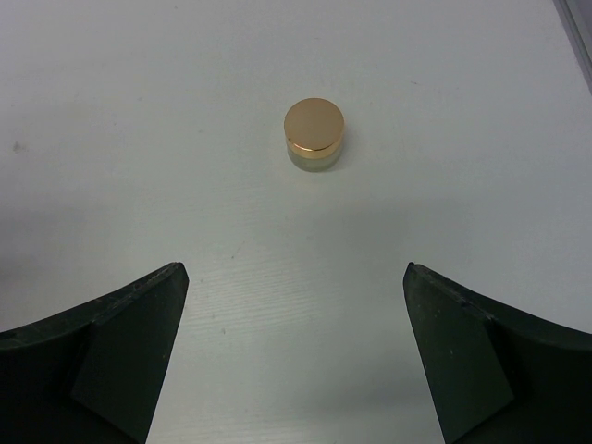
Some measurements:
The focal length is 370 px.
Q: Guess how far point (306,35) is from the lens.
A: I'd estimate 41.2 cm.
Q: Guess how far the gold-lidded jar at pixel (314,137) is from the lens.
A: I'd estimate 32.4 cm.
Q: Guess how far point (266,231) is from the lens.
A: I'd estimate 34.9 cm.
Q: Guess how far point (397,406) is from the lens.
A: I'd estimate 30.0 cm.
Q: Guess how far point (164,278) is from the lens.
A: I'd estimate 12.6 cm.
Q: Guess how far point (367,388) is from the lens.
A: I'd estimate 30.5 cm.
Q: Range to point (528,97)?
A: Estimated at 37.5 cm.
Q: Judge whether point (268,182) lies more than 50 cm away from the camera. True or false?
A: False.
